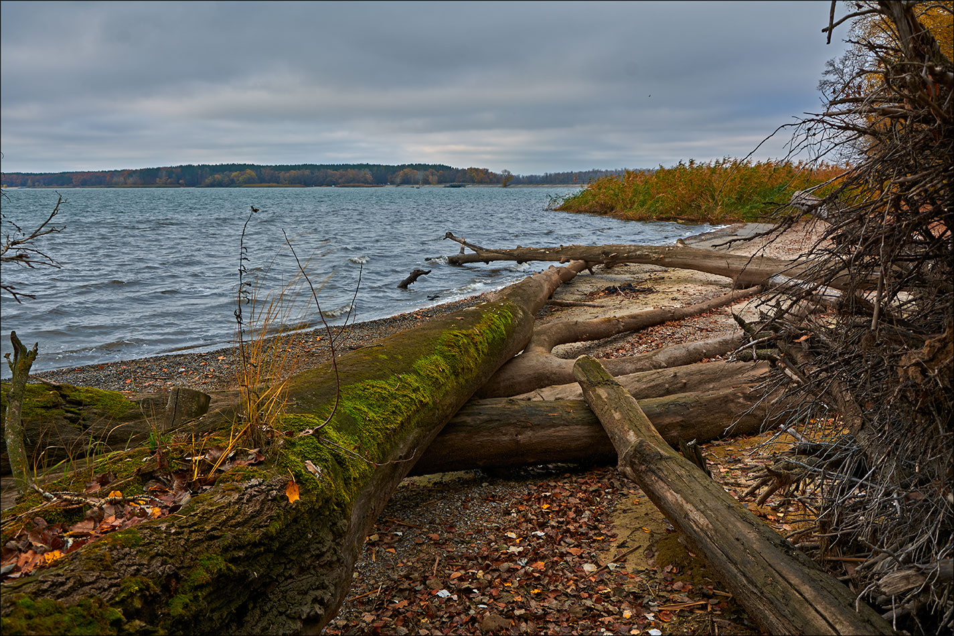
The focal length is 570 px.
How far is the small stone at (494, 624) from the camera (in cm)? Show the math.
Opposite edges: (480, 624), (511, 623)
Real size ≈ 16.4 cm
Size in the image = √((511 - 480)² + (624 - 623)²) = 31 px
Distance from the camera = focal length × real size / size in the image = 570 × 16.4 / 31 = 301.5 cm
